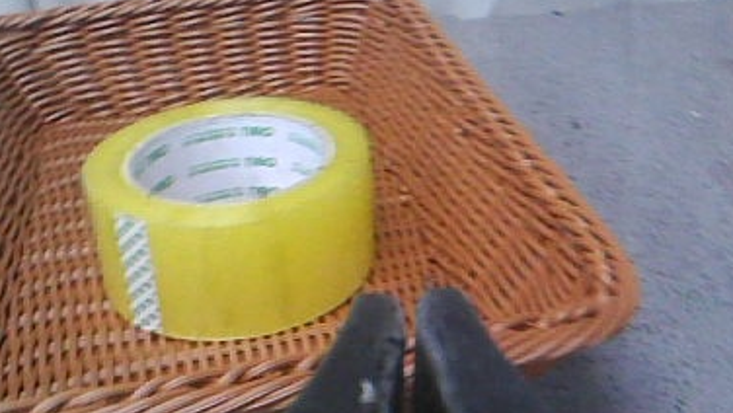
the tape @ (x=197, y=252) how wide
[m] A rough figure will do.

0.10 m

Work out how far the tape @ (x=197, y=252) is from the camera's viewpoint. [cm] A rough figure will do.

33 cm

